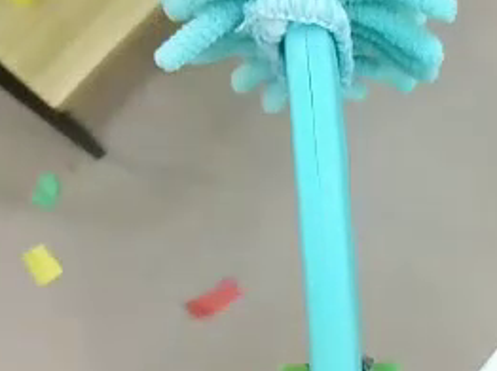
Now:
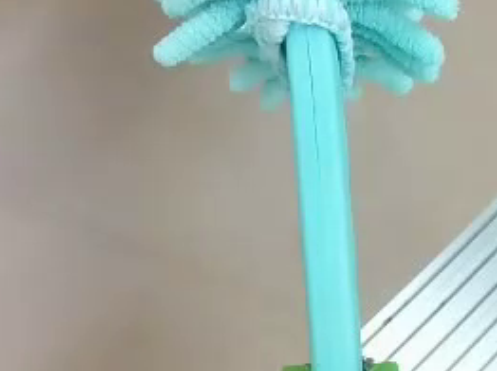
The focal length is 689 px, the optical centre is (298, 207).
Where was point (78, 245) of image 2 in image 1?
[357, 224]
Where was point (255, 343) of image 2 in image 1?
[495, 281]
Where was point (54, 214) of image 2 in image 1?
hidden
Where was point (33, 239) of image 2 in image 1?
hidden
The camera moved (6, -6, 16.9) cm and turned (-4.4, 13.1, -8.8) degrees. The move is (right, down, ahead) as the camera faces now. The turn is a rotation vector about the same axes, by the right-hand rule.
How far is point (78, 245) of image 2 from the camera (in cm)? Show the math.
Match in image 1: (357, 224)
Lens distortion: too large to triangulate
Depth by eye ~ 44.5 cm
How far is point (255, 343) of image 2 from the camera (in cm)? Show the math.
Match in image 1: (495, 281)
Lens distortion: too large to triangulate
Depth by eye ~ 48.5 cm
